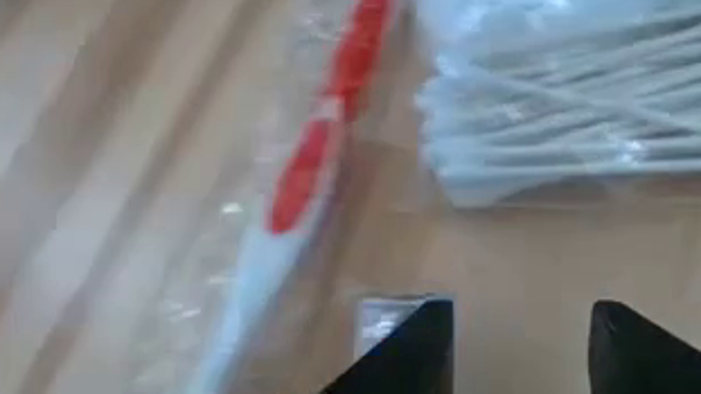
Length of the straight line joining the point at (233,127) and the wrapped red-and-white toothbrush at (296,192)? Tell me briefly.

I'd say 1.3 in.

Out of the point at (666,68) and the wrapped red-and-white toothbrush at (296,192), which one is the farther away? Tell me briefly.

Probably the wrapped red-and-white toothbrush at (296,192).

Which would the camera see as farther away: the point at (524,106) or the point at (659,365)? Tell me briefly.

The point at (524,106) is further away.

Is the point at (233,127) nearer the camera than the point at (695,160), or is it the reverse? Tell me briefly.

the point at (695,160)

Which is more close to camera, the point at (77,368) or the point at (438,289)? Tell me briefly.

The point at (438,289) is closer.

